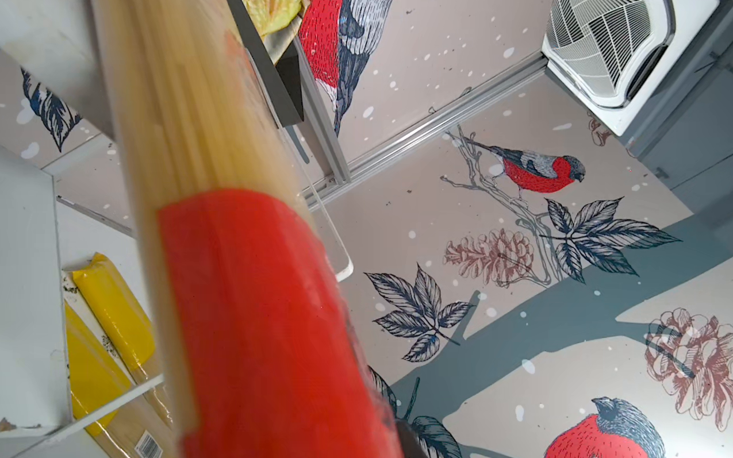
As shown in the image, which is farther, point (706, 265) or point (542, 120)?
point (542, 120)

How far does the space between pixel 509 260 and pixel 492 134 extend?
27.6cm

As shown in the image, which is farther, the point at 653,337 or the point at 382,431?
the point at 653,337

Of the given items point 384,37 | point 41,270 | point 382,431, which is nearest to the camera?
point 382,431

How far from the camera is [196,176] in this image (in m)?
0.064

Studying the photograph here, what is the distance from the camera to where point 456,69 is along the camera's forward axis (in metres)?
0.843

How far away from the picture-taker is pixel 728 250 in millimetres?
748

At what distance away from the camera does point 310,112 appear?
0.664m

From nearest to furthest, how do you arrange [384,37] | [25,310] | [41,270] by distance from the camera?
[25,310] → [41,270] → [384,37]

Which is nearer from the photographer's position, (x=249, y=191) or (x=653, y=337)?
(x=249, y=191)

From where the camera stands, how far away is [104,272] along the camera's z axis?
526 mm

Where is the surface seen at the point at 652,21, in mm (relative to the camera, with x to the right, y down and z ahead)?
(1362, -941, 1999)

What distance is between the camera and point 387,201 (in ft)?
2.945

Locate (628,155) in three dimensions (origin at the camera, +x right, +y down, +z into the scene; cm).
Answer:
(51.6, -14.0, 83.1)

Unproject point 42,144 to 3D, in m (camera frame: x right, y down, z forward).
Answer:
(-0.460, -0.112, 0.499)

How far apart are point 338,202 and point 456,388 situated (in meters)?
0.441

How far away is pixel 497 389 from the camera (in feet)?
2.431

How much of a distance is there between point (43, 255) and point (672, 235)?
3.071ft

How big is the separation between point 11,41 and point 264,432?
82 millimetres

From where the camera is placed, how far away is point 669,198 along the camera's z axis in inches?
31.09

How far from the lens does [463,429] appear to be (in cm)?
73.1

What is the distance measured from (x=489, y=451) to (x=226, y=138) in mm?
783

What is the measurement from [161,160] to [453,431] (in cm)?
77.7
